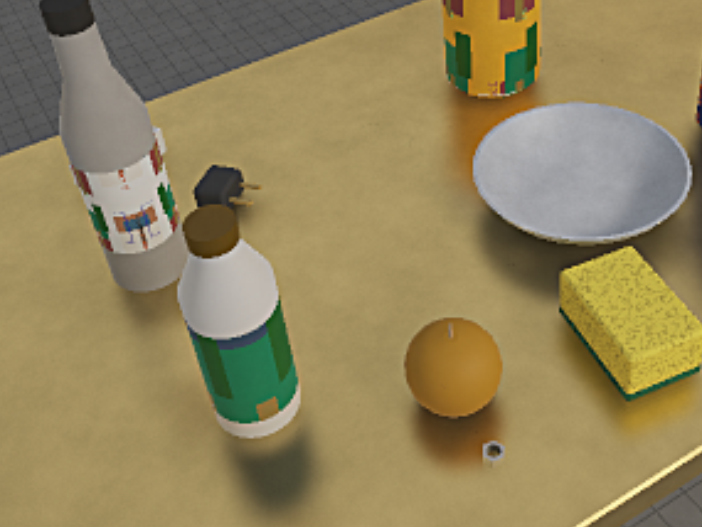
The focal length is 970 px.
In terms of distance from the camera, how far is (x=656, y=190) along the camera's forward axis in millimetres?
734

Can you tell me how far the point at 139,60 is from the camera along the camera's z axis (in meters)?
2.36

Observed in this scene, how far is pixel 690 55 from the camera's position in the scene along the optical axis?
0.88 m

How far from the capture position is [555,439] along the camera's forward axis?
60.6cm

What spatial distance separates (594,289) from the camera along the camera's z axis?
0.63 m

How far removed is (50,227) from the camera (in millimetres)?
803

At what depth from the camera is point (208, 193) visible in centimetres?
77.6

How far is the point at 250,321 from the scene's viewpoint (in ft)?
1.85
